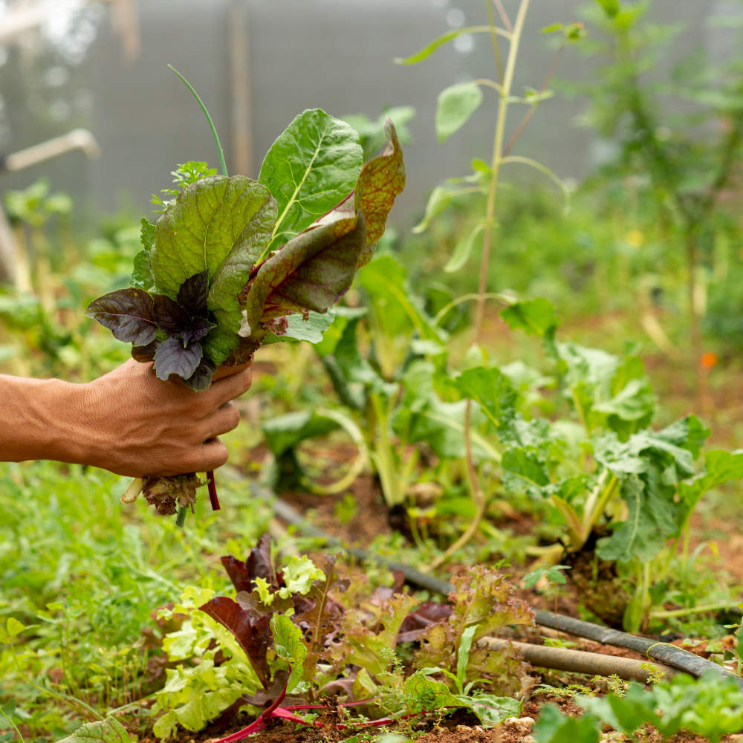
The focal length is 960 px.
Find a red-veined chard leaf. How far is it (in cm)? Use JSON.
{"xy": [214, 248], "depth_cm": 60.5}
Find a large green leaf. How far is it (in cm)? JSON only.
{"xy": [310, 171], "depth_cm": 63.5}
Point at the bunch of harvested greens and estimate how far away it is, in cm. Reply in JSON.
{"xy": [251, 261], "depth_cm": 59.0}
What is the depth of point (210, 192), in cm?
58.3
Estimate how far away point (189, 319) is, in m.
0.620
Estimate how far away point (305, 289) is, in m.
0.586
